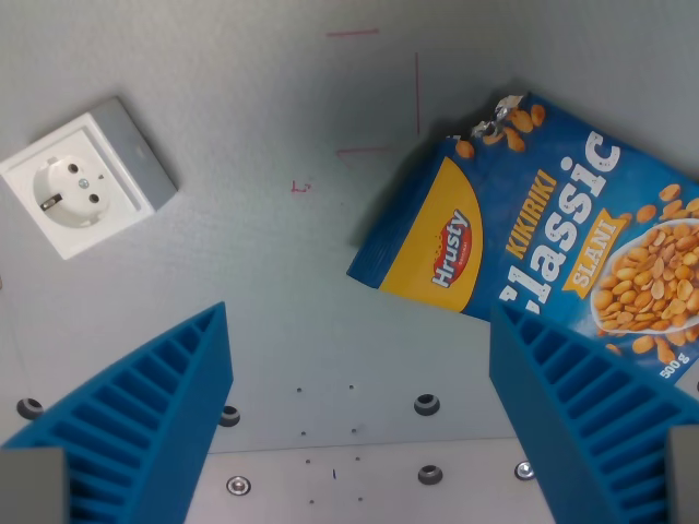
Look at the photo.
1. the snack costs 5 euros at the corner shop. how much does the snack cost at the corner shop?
it costs 5 euros.
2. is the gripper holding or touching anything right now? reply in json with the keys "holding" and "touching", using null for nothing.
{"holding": null, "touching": null}
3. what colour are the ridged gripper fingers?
the ridged gripper fingers are blue.
4. Let me know the depth of the power socket at (85, 179). [mm]
370
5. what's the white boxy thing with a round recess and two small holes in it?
it's a power socket.
